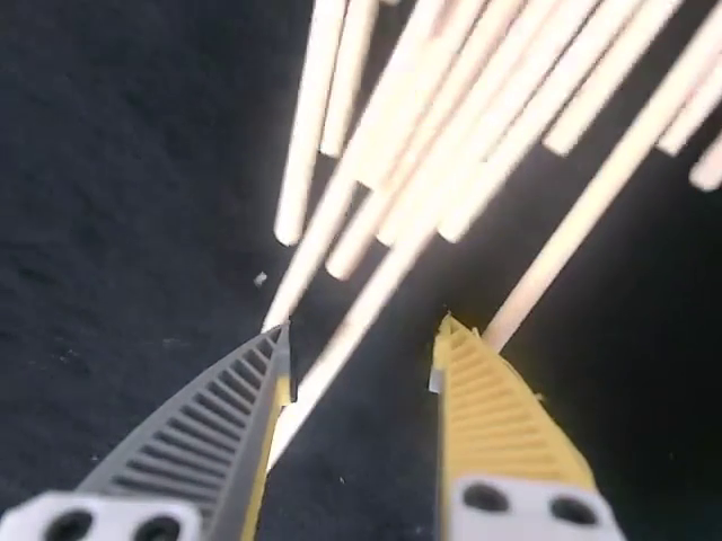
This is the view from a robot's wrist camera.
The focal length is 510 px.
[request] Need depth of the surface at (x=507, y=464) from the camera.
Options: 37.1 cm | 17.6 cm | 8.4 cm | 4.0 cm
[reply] 8.4 cm
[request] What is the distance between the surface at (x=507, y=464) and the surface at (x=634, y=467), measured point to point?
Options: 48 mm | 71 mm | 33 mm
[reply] 71 mm
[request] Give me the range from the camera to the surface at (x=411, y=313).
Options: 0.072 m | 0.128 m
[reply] 0.128 m
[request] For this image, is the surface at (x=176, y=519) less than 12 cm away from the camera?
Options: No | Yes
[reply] Yes
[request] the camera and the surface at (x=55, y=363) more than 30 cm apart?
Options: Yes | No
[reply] No
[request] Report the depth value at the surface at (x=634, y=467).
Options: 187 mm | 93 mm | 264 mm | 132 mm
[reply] 132 mm
